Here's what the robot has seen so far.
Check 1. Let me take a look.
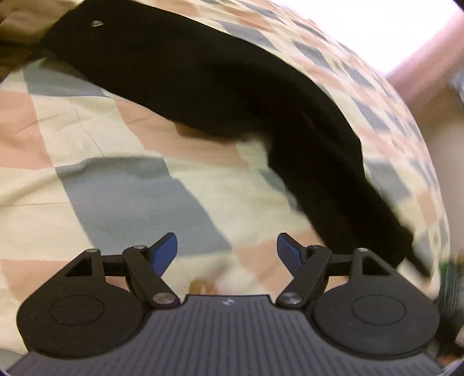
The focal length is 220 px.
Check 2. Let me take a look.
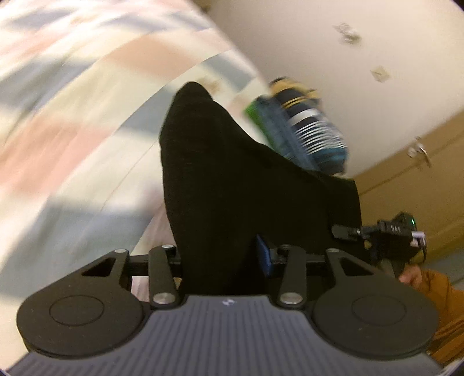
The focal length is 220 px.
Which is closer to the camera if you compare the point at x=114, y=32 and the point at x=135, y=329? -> The point at x=135, y=329
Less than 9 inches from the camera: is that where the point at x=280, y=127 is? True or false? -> False
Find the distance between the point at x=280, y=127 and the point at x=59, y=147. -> Approx. 18 inches
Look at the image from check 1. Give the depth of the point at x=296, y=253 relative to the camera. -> Approx. 4 inches
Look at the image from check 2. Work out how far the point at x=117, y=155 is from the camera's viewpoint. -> Approx. 10 inches
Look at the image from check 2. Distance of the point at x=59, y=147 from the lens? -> Approx. 9 inches
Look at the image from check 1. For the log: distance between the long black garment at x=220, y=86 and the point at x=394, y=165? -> Approx. 20 inches
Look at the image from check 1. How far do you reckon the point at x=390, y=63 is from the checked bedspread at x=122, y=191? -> Approx. 78 inches
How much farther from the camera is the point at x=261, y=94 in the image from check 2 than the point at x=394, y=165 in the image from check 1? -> 6 inches
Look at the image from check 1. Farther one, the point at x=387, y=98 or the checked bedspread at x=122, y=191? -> The point at x=387, y=98
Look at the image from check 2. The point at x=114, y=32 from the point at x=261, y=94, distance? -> Approx. 18 inches
